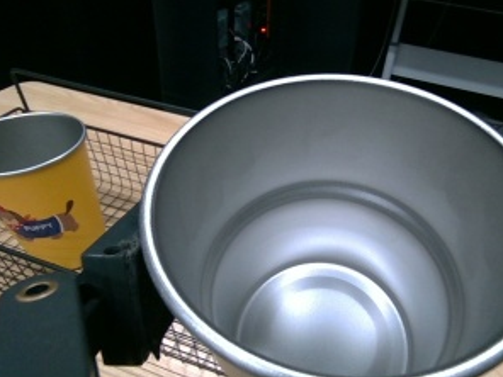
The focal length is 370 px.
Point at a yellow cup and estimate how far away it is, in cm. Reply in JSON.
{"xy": [19, 157], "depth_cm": 29.8}
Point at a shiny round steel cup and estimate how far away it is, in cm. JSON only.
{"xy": [349, 230], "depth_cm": 12.7}
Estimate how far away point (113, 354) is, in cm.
7.3
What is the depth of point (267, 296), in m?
0.126
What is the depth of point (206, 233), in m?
0.095
